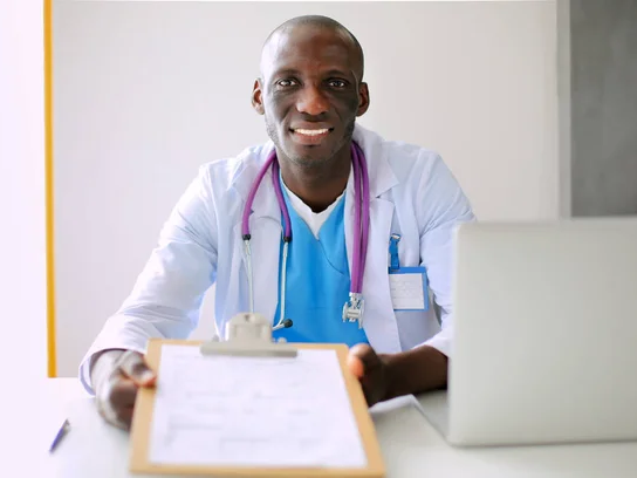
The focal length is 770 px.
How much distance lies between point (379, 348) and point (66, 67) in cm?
197

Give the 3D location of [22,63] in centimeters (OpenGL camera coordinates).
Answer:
(-66, 39, -170)

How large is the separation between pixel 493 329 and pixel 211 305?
7.64ft

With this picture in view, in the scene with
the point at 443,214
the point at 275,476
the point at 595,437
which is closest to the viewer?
the point at 275,476

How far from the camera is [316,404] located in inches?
31.7

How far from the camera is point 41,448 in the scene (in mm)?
896

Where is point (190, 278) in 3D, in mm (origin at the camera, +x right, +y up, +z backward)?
(-245, -75, -1469)

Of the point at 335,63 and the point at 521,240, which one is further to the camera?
the point at 335,63

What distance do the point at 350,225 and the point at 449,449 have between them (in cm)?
79

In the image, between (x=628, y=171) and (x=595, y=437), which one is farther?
(x=628, y=171)

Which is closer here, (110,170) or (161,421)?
(161,421)

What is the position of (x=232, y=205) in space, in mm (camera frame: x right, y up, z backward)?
(-180, 70, -1606)

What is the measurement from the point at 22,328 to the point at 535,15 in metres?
2.45

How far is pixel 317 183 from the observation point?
1697 mm

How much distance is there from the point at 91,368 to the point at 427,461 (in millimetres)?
496

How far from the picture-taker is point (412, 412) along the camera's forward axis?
103 cm

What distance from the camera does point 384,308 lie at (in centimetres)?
156

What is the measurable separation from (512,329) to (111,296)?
2456mm

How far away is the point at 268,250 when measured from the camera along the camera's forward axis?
5.28ft

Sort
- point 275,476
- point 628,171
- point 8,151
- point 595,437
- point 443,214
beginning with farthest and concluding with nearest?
point 628,171 > point 443,214 > point 8,151 > point 595,437 > point 275,476

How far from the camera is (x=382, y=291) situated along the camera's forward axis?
156cm

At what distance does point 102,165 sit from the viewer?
2994mm

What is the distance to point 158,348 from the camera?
91 cm
